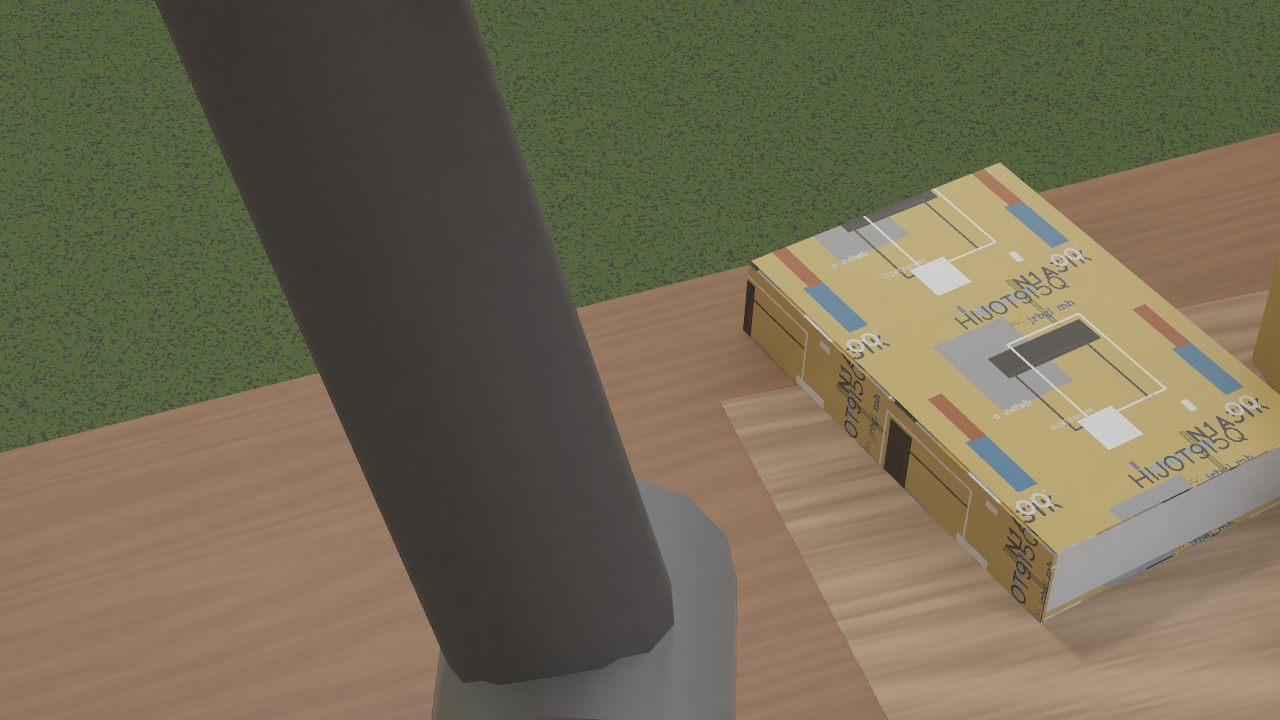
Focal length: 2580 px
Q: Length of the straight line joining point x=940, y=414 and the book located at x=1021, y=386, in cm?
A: 3.5 cm
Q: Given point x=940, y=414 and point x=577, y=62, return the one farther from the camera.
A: point x=577, y=62
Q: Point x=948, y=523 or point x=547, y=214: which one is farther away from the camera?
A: point x=547, y=214
